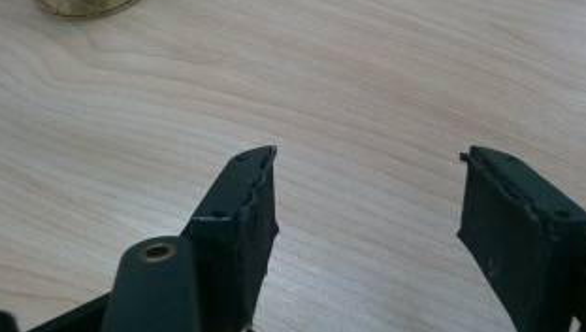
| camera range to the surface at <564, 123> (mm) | 175 |
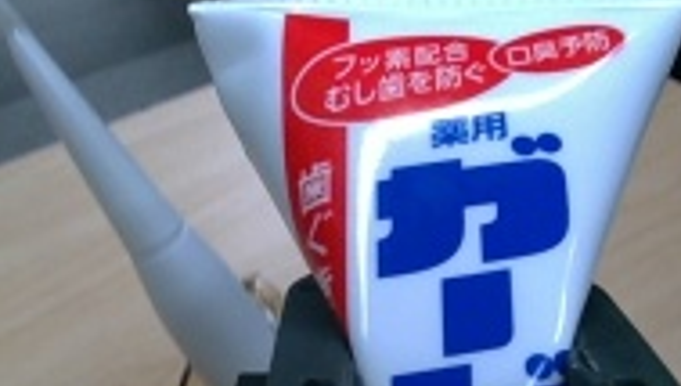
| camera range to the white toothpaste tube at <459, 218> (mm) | 82 |
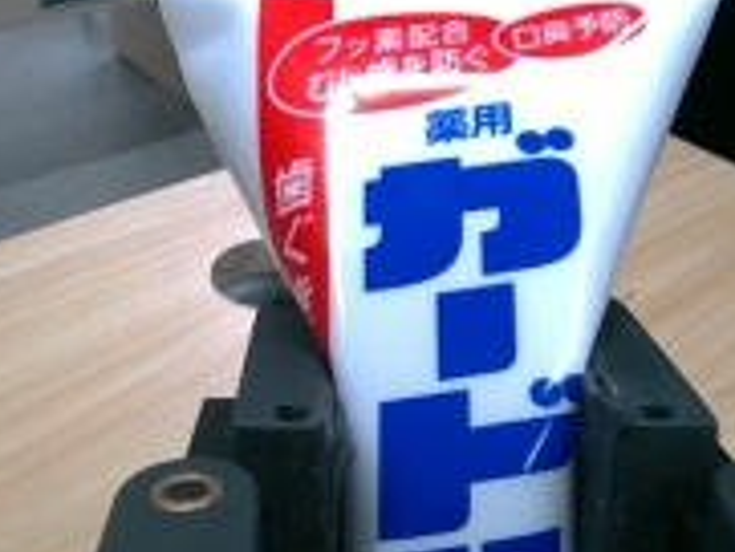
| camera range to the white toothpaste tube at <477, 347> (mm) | 84 |
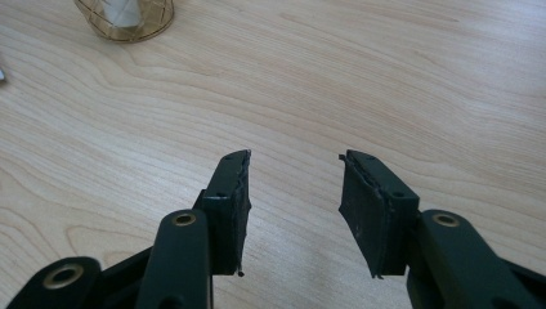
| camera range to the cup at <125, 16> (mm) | 213 |
